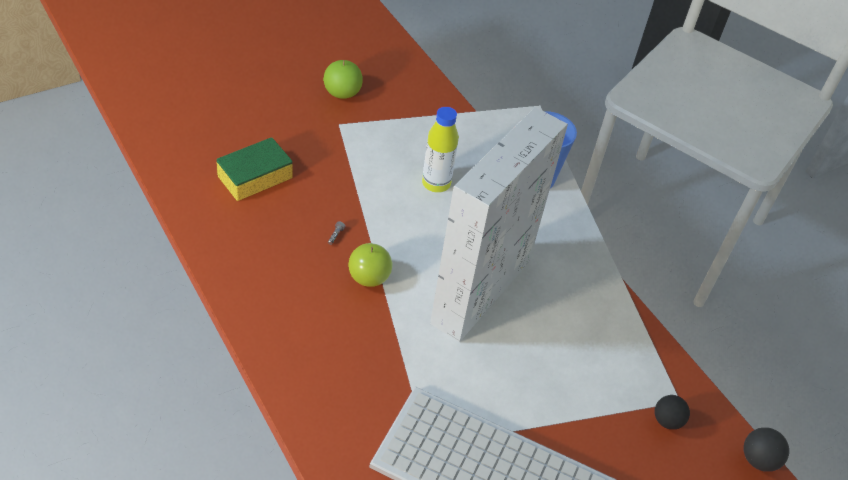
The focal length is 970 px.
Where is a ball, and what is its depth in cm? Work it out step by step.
Location: (766, 449)
Endpoints: (756, 468), (776, 430)
Apparent span = √((776 − 756)² + (468 − 430)²) = 43 px
True span ≈ 5.5 cm
Distance = focal length × true span ÷ apparent span = 970 × 5.5 ÷ 43 = 124.1 cm
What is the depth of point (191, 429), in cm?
213.1
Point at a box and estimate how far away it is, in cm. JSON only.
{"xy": [495, 222], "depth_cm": 120.9}
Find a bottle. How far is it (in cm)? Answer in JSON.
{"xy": [441, 151], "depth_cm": 148.2}
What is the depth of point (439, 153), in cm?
148.6
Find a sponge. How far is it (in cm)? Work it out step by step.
Location: (254, 168)
Endpoints: (222, 181), (287, 155)
Apparent span = √((287 − 222)² + (181 − 155)²) = 70 px
True span ≈ 10.8 cm
Distance = focal length × true span ÷ apparent span = 970 × 10.8 ÷ 70 = 149.7 cm
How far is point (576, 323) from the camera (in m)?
1.405
